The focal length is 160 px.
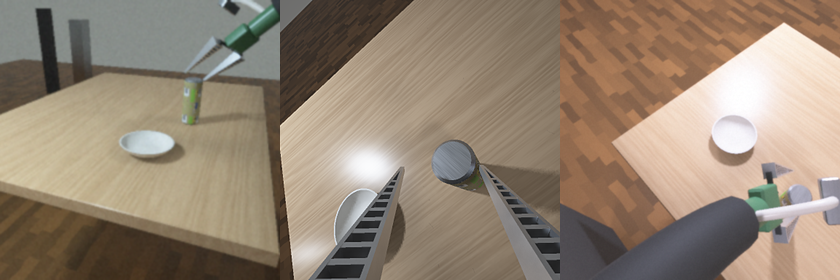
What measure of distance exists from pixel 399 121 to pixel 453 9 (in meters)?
0.372

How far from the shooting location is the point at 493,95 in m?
0.330

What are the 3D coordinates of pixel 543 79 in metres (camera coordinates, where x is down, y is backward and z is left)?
(-0.117, -0.296, -0.237)

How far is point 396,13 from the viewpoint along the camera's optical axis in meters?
1.901

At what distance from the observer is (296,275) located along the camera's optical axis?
395mm

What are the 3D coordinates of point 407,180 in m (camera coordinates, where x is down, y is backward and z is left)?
(0.087, -0.352, 0.026)

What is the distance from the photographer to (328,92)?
0.604 m

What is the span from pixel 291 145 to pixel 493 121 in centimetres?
64.2

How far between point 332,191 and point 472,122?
0.387m

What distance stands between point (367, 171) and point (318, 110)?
13.32 inches

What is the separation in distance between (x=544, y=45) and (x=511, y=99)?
136mm

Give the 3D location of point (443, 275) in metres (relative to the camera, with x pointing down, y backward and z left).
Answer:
(0.222, -0.265, -0.040)

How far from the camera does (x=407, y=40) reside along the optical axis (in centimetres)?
51.4

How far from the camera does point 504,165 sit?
277mm

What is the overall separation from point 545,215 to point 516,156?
0.097 meters

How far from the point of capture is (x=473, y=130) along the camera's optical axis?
0.323 m

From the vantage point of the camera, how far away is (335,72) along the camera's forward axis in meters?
2.032

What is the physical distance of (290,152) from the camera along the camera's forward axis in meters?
0.577
